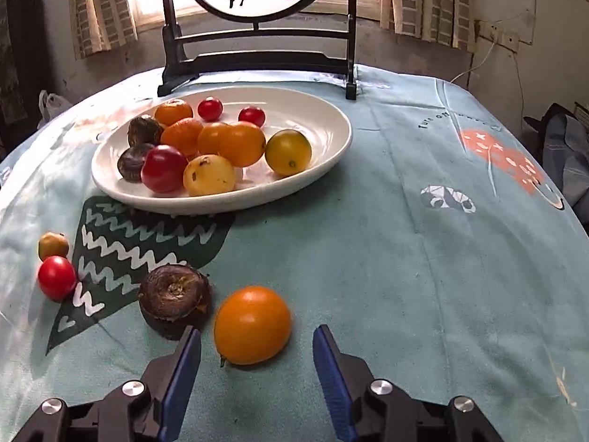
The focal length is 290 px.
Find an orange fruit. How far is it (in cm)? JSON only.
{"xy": [252, 321], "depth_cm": 12.6}
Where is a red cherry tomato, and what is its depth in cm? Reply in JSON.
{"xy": [56, 276], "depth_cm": 16.3}
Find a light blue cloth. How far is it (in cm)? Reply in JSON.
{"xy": [443, 268], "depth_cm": 16.3}
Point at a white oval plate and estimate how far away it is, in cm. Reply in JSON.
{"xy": [318, 119], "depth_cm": 28.8}
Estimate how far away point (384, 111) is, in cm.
33.8
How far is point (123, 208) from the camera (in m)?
0.237
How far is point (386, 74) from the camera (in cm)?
50.3
